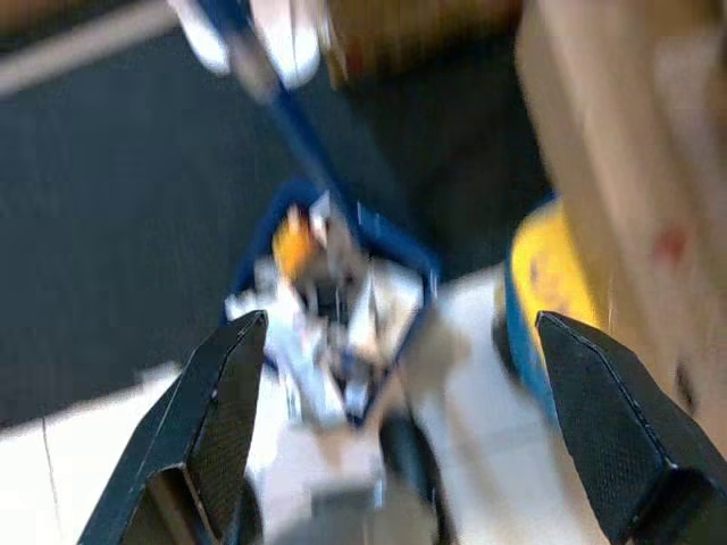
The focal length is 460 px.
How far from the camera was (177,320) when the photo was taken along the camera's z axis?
2.343ft

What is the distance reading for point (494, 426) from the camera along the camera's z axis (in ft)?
2.080

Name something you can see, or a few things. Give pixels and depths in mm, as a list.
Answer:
- dustpan (331, 285): 626 mm
- yellow tub (551, 285): 395 mm

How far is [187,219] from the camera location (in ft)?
2.413

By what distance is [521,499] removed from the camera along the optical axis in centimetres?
61.7

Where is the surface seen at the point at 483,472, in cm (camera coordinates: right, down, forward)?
(16.0, 28.0, 62.7)

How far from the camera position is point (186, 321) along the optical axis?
712 millimetres

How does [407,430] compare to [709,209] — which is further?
[407,430]

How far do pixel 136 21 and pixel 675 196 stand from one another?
2.899 ft

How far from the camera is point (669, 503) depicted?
0.228 ft

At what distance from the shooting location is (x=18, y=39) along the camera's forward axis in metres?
0.852

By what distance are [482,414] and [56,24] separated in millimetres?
996

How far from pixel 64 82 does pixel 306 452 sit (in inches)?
30.22

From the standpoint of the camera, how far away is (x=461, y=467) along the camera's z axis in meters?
0.630

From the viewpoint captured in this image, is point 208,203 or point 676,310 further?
point 208,203

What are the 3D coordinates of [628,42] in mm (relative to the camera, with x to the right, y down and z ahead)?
(204, -174, 360)

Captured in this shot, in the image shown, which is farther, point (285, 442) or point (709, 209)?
point (285, 442)
